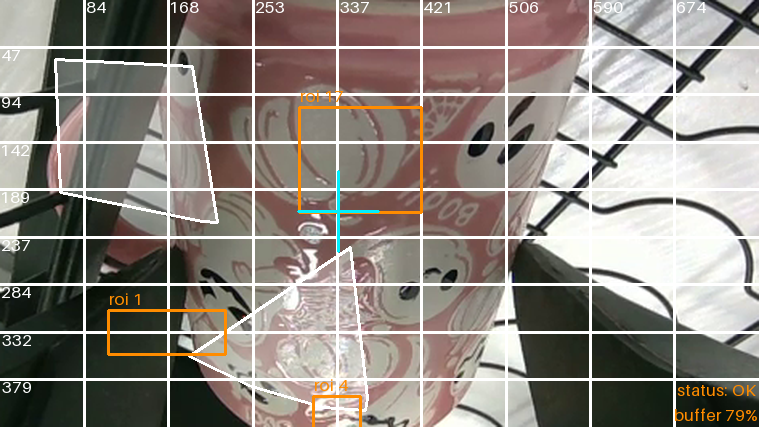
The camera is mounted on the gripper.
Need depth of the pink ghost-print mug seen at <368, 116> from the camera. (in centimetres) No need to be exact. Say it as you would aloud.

Nine centimetres

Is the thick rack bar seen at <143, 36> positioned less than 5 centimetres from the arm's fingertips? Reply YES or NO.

NO

